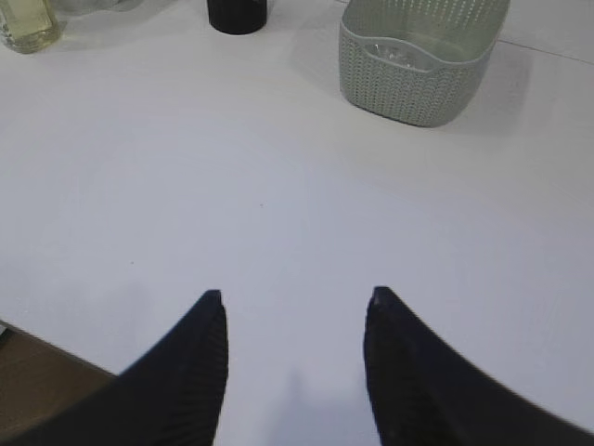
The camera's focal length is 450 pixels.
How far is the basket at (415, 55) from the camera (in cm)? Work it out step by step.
Real size ≈ 14.2 cm
Edges: (340, 63), (486, 63)
Apparent size = 486 − 340 = 146 px
Distance = focal length × real size ÷ apparent size = 450 × 14.2 ÷ 146 = 43.8 cm
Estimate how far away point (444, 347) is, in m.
0.089
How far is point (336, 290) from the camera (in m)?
0.362
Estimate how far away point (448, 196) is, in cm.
43.0
